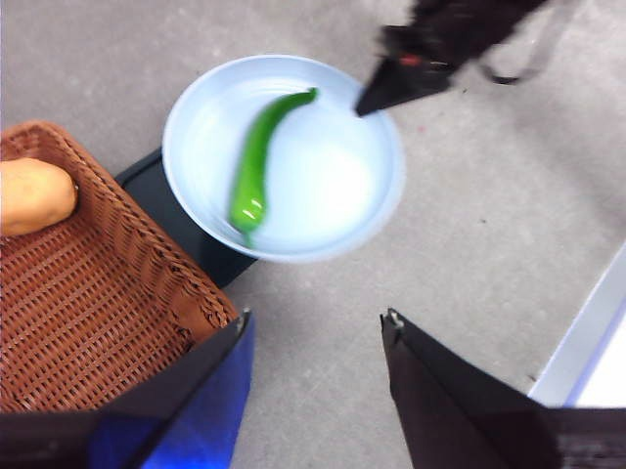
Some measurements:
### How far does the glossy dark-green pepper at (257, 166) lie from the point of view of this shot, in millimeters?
333 millimeters.

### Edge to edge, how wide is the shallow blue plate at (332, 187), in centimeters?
18 centimeters.

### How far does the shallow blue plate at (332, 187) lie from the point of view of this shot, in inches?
14 inches.

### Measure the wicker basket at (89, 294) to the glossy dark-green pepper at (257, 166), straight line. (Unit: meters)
0.20 meters.

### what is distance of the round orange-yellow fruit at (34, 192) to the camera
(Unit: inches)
15 inches.

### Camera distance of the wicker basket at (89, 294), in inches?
16 inches.

